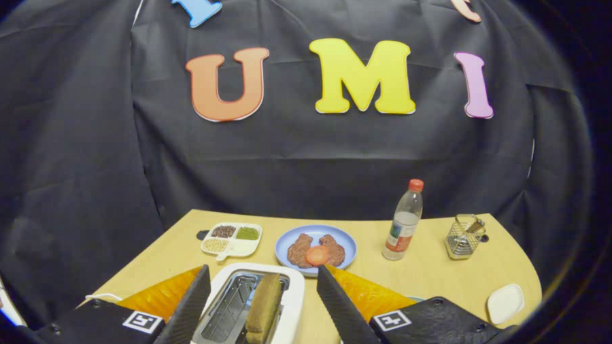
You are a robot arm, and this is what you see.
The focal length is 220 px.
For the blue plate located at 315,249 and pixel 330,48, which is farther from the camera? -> pixel 330,48
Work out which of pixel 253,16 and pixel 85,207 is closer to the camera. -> pixel 85,207
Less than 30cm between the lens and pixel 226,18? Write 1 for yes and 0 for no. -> 0
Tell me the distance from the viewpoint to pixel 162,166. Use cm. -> 79.8
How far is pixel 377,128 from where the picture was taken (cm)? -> 74.8
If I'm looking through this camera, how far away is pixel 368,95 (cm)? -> 72.0
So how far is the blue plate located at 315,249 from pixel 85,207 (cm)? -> 81.0
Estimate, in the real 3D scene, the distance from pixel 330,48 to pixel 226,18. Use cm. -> 45.2
